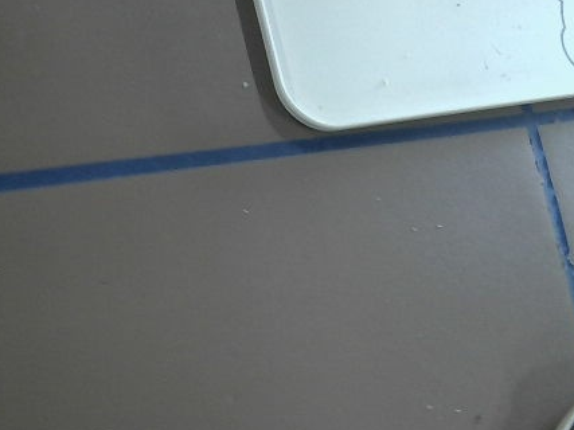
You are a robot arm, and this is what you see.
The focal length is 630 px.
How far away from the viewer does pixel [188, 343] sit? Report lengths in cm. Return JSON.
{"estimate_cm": 33.0}
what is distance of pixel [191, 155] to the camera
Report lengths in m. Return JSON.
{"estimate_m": 0.354}
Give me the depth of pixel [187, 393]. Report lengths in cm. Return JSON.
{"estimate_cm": 32.5}
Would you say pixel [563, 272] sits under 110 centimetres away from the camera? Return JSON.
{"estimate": true}
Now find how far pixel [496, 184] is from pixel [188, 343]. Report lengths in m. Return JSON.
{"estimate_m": 0.242}
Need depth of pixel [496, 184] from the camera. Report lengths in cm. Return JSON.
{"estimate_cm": 43.8}
